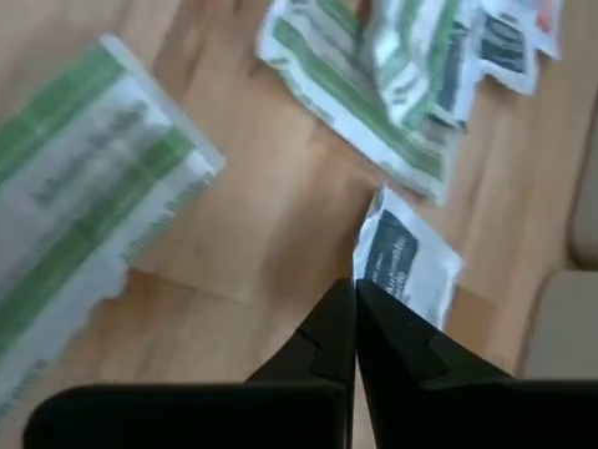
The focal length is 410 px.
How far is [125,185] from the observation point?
0.086 m

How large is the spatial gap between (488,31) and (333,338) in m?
0.152

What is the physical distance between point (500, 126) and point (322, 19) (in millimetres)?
104

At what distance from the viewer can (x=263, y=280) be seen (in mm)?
110

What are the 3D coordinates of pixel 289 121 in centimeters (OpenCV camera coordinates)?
(-0.2, -2.8, 11.2)

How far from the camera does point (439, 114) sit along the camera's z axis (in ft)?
0.462

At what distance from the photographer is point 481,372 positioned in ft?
0.190

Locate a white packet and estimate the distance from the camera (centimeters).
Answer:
(406, 260), 13.4 centimeters

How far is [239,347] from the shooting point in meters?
0.107

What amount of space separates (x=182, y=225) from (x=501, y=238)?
0.485ft

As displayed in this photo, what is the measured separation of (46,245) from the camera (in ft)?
0.260

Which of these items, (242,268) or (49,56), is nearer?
(49,56)

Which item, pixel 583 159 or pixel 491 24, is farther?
pixel 583 159

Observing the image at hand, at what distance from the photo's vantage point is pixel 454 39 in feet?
0.479

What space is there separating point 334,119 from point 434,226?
6.2cm

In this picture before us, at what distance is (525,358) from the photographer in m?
0.192

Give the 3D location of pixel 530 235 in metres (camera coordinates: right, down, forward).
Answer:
(0.116, 0.005, 0.197)

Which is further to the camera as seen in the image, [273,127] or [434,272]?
[434,272]
